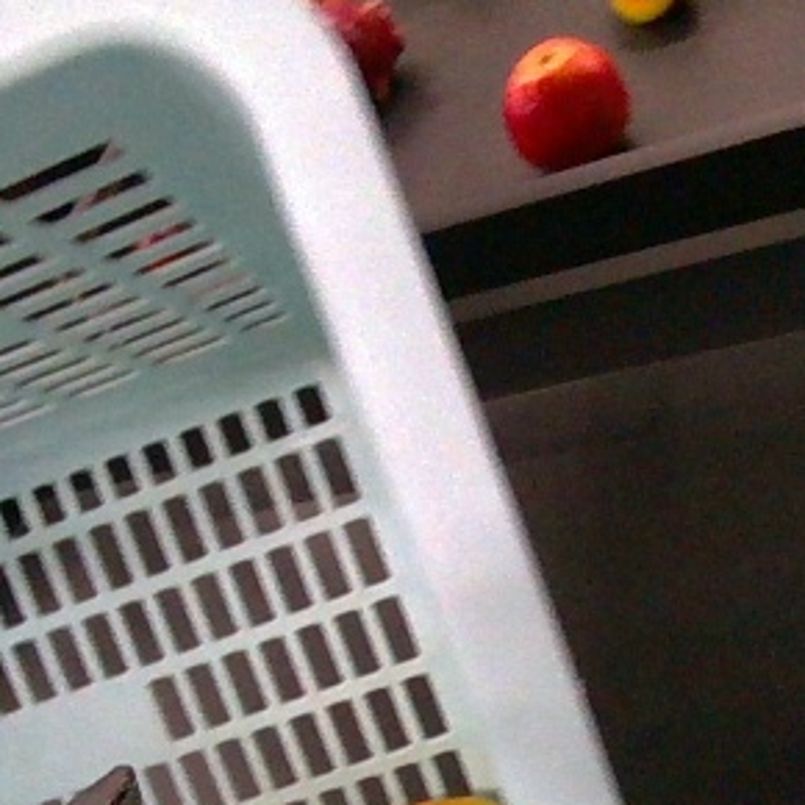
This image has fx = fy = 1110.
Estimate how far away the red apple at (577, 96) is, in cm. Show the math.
Physical size ≈ 8.9 cm
Opposite edges: (507, 120), (623, 82)
Size in the image = √((623 − 507)² + (120 − 82)²) = 122 px
Depth = focal length × physical size ÷ size in the image = 1110 × 8.9 ÷ 122 = 81.0 cm
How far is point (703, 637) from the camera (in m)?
0.551
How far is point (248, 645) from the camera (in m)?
0.385
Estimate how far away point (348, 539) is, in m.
0.377
